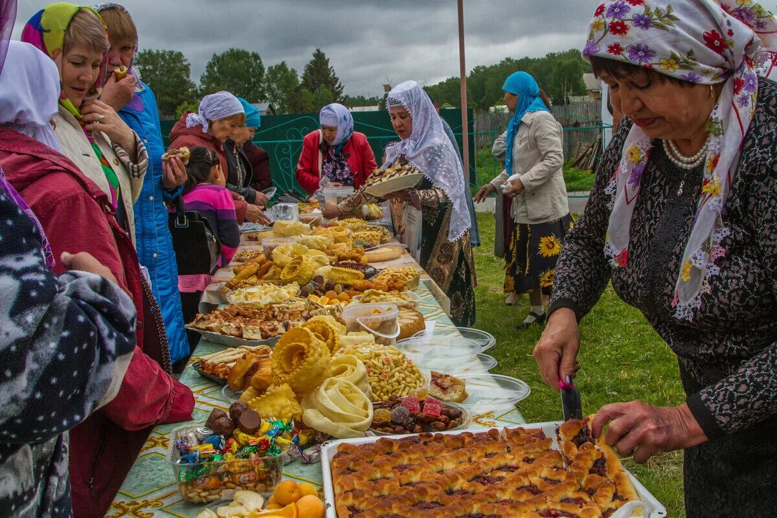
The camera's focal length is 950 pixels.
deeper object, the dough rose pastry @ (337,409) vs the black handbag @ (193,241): The black handbag
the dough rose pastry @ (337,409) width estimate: 0.14 m
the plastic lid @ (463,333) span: 0.20 m
